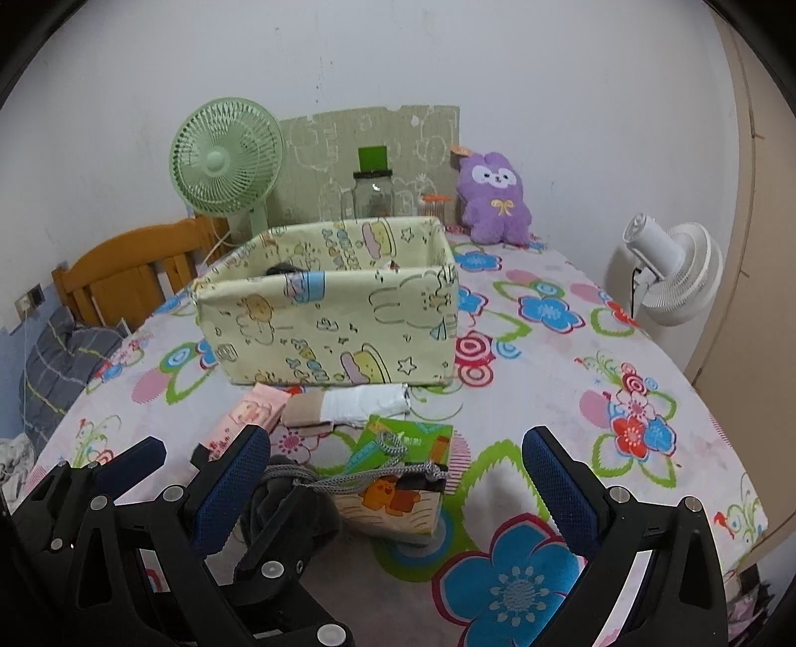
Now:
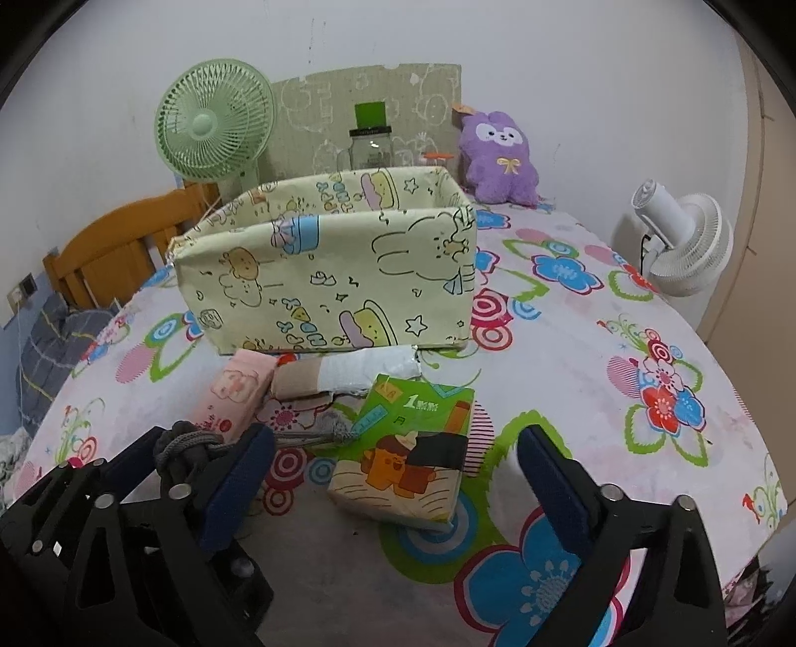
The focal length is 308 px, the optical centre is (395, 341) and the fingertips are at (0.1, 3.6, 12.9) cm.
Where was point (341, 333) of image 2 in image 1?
[341, 371]
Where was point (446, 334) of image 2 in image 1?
[432, 373]
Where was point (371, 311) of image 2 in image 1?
[368, 353]
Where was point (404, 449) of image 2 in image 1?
[394, 477]
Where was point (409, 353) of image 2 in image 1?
[399, 391]
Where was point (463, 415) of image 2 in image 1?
[443, 448]
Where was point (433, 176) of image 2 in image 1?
[427, 226]
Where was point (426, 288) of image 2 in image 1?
[415, 334]
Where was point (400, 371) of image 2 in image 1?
[391, 407]
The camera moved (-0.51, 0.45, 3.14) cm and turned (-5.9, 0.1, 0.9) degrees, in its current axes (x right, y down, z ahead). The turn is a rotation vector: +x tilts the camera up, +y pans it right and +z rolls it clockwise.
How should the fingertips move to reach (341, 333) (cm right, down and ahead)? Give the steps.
In image 1: (341, 371)
Lens distortion: small
Without the rotation = (341, 371) rotated by (5.9, -0.1, -0.9) degrees = (341, 340)
Shift in y = 340 - 333 = 7 px, too small to triangulate
Estimated depth: about 20.0 cm
Right of the camera = (x - centre x) * depth / focal length = (341 - 395) * 20.0 / 308 = -3.5 cm
Down from the camera = (y - centre y) * depth / focal length = (333 - 341) * 20.0 / 308 = -0.5 cm
From the fingertips = (right, down, depth) - fingertips = (-3.5, -0.5, 20.0) - (0.1, 3.6, 12.9) = (-3.6, -4.1, 7.1) cm
Between the fingers? no
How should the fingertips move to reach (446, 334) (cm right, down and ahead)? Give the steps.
In image 1: (432, 373)
Lens distortion: small
Without the rotation = (432, 373) rotated by (5.9, -0.1, -0.9) degrees = (432, 341)
Shift in x = 432 - 446 = -14 px
Pixels from centre = 432 - 395 = 37 px
Depth = (focal length * move right - pixels from centre * move ahead) / shift = (308 * (-0.51) - 37 * 3.14) / (-14) = (-157.08 - 116.18) / (-14) = -273.26 / (-14) = 19.5 cm
Right of the camera = (x - centre x) * depth / focal length = (446 - 395) * 19.5 / 308 = 3.2 cm
Down from the camera = (y - centre y) * depth / focal length = (334 - 341) * 19.5 / 308 = -0.4 cm
From the fingertips = (right, down, depth) - fingertips = (3.2, -0.4, 19.5) - (0.1, 3.6, 12.9) = (3.1, -4.0, 6.6) cm
Between the fingers? no
